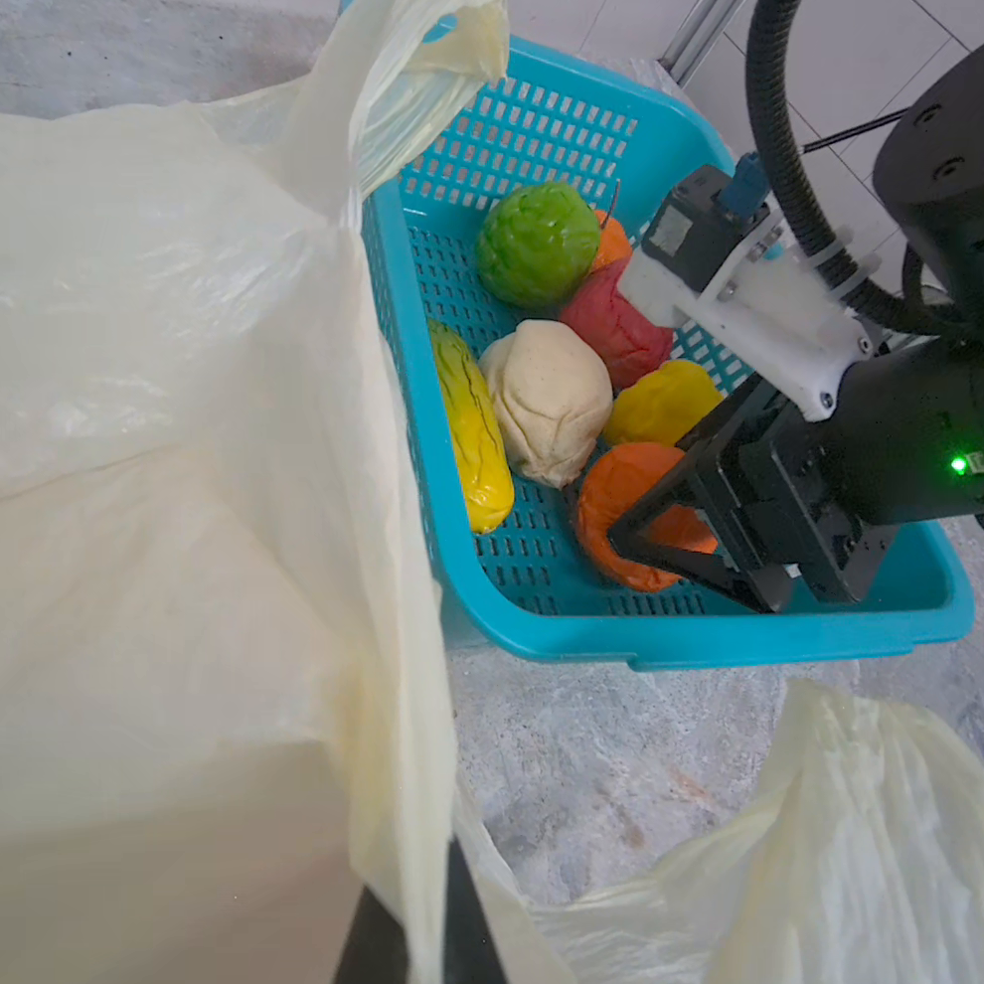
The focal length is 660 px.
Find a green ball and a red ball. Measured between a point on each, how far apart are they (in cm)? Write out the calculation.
Green ball: at (535, 254), depth ≈ 45.9 cm
Red ball: at (628, 342), depth ≈ 44.1 cm
Gap in the image plane ≈ 8.4 cm
Depth gap = 45.9 − 44.1 = 1.8 cm
Straight-line distance = √(gap in the image plane² + depth gap²) = √(8.4² + 1.8²) = 8.6 cm
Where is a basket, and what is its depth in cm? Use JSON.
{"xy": [569, 122], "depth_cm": 47.6}
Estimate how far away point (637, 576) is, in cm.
36.8
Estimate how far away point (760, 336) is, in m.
0.239
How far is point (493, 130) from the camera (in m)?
0.470
